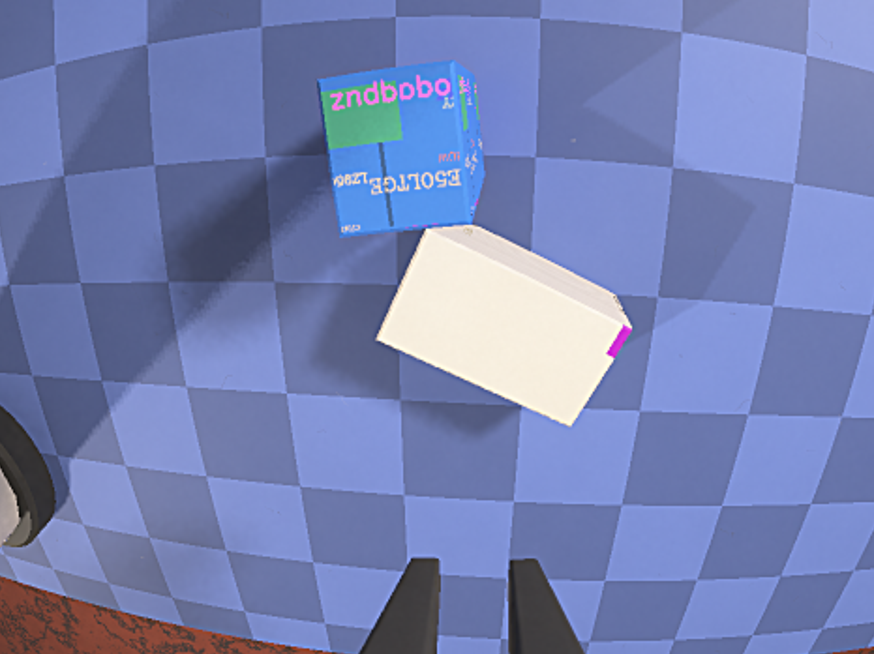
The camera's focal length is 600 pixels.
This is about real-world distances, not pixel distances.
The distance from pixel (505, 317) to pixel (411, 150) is 7cm.
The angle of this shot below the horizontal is 67°.
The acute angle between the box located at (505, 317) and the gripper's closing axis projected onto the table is 25°.
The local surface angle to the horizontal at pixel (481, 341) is 0°.
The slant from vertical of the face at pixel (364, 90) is 90°.
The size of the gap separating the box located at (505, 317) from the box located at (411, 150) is 1cm.
